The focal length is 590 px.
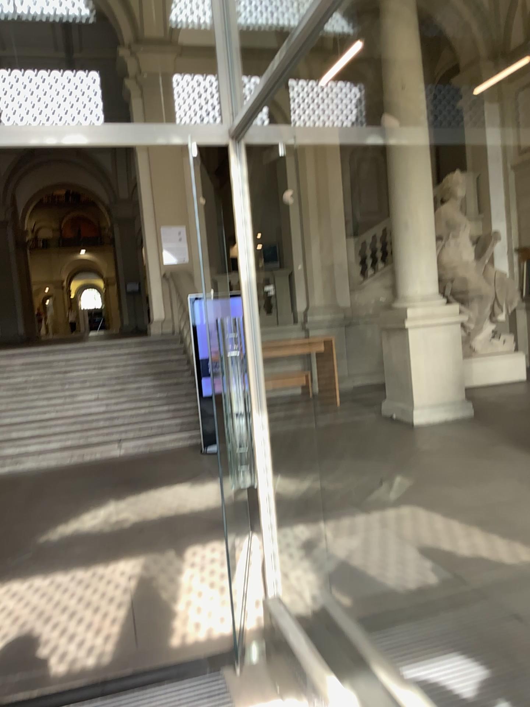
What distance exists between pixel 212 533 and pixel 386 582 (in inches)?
56.2

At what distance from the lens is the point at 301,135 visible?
2.49 meters

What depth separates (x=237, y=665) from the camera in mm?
2652

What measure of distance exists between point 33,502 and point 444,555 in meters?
3.37

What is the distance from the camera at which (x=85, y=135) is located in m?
2.44

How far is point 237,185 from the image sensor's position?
2.56 metres

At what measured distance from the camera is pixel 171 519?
4547mm

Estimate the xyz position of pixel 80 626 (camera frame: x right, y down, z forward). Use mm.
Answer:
(-943, 1442, 3010)

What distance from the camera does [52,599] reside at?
3.33 meters

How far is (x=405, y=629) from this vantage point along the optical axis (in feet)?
9.00

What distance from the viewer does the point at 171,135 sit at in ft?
8.13

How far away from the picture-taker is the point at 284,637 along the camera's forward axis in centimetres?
216

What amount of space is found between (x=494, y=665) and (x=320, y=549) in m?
1.49

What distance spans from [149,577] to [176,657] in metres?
0.89

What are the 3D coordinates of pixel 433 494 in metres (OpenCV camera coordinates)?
(1.32, 1.16, 4.57)

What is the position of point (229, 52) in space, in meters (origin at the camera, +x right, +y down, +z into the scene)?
(-0.15, -1.28, 2.56)
